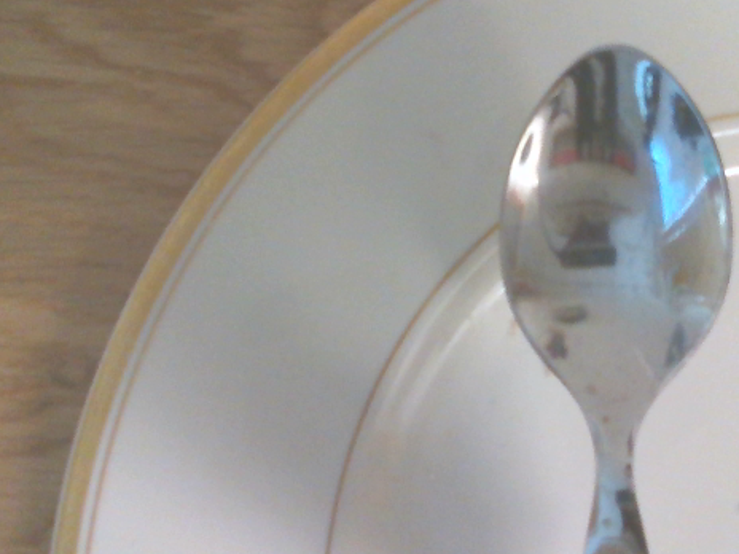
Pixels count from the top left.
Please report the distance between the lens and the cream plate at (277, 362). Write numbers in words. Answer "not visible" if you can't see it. Seventeen centimetres.
